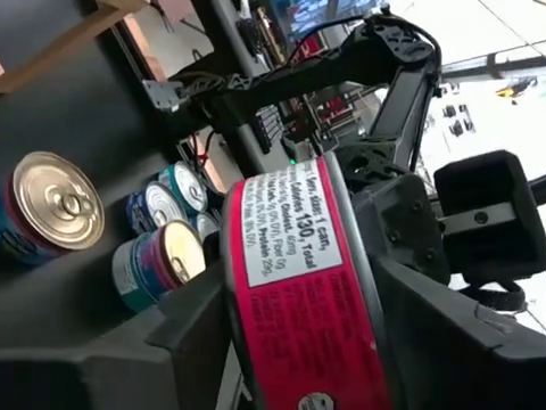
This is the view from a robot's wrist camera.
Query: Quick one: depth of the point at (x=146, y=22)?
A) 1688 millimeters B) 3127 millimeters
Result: B
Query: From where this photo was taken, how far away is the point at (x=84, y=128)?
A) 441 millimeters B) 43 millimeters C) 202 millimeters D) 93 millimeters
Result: A
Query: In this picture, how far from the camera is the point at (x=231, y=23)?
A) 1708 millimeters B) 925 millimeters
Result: B
